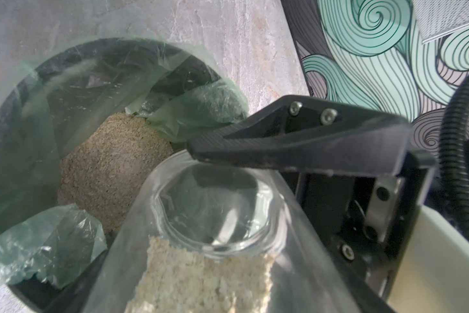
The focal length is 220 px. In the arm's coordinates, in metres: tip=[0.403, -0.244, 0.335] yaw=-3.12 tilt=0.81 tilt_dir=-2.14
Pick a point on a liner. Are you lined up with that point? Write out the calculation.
Liner: pixel (9, 104)
Spot straight below the gripper: (122, 199)
Gap right in the image ≈ -0.092 m
Gap up in the image ≈ 0.071 m
Image right, in the arm's axes = (cos(yaw), sin(yaw)) = (cos(-3.12), sin(-3.12)) = (-1.000, -0.022)
Image up, in the arm's axes = (-sin(yaw), cos(yaw)) = (0.022, -1.000)
Move = gap right * image right + gap up * image up = -0.092 * (-1.000, -0.022) + 0.071 * (0.022, -1.000) = (0.094, -0.069) m
Goal = tip + move = (0.403, -0.244) + (0.094, -0.069) = (0.497, -0.313) m
Length of the move = sqrt(0.094^2 + (-0.069)^2) = 0.117 m
Lined up (within 0.02 m)? 0.117 >= 0.02, so no
